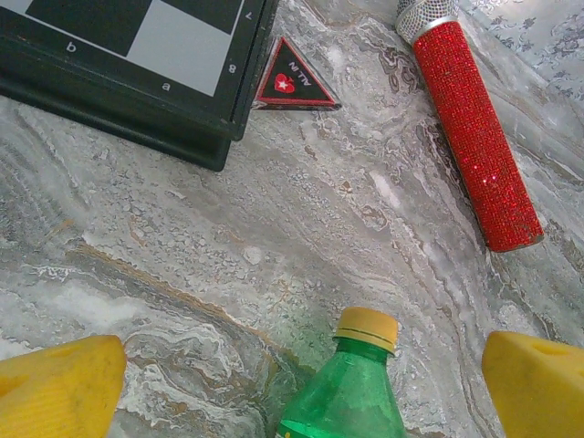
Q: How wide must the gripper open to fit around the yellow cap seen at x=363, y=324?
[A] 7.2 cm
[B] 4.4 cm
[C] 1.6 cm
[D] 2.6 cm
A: [C] 1.6 cm
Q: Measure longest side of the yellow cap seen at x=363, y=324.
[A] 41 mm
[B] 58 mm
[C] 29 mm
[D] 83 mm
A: [C] 29 mm
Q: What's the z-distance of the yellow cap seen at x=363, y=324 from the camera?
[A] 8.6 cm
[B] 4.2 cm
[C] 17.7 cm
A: [C] 17.7 cm
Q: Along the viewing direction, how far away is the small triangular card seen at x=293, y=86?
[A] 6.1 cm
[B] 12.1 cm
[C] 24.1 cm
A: [C] 24.1 cm
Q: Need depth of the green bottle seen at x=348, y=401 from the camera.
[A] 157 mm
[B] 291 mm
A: [A] 157 mm
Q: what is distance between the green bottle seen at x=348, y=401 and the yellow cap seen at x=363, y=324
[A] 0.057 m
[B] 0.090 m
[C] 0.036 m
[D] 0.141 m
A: [C] 0.036 m
